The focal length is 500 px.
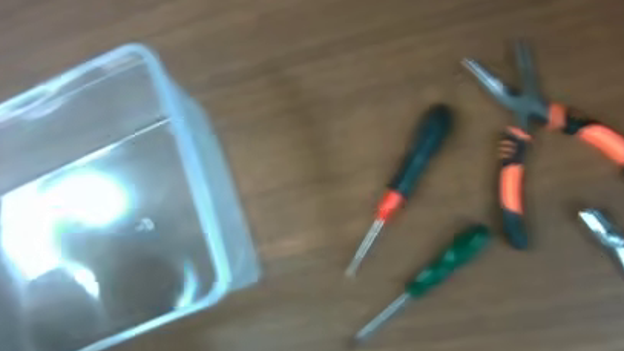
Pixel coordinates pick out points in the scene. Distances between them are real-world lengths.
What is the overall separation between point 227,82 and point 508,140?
0.24m

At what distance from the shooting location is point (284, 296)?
1.288 ft

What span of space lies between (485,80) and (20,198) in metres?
0.41

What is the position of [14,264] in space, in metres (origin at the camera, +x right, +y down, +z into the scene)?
(-0.262, 0.080, 0.454)

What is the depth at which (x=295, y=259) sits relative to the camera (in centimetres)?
39.6

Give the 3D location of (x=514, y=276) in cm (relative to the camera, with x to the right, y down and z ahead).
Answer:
(15.1, 7.5, 35.5)

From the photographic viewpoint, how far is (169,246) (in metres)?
0.42

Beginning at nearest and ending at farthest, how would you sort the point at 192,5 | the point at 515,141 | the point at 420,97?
1. the point at 515,141
2. the point at 420,97
3. the point at 192,5

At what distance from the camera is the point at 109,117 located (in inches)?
16.70

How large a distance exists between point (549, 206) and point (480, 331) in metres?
0.11

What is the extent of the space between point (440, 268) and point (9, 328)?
14.73 inches

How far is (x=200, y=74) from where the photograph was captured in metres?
0.45

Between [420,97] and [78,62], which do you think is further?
[78,62]

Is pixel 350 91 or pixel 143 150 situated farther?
pixel 143 150

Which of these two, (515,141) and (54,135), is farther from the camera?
(54,135)

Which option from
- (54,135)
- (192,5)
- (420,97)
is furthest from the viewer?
(192,5)

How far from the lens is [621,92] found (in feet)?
1.19

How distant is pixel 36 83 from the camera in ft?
1.59

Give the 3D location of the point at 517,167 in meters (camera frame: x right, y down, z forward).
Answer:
(0.151, -0.006, 0.355)

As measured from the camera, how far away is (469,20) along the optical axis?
40.0cm

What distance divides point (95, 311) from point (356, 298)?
0.22m

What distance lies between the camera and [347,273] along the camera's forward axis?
1.261ft

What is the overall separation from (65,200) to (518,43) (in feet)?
1.33
